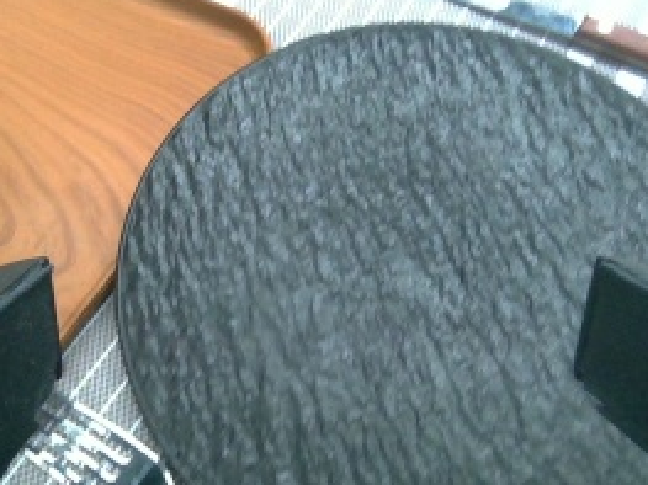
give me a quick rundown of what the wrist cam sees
A large round dark grey item with a rippled, slate-like surface fills most of the view. Part of a brown wood-grain tray with a raised rim is at the upper left, and both lie on a light patterned surface. Black gripper fingers show at the left and right edges.

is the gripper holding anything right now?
No, the fingers are apart with nothing gripped between them.

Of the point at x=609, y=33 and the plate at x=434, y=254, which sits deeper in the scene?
Looks like the point at x=609, y=33.

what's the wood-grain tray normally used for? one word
Serving

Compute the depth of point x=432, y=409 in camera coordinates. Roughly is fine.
171 millimeters.

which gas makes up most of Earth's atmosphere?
Nitrogen

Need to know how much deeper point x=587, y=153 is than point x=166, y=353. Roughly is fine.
41 millimeters.

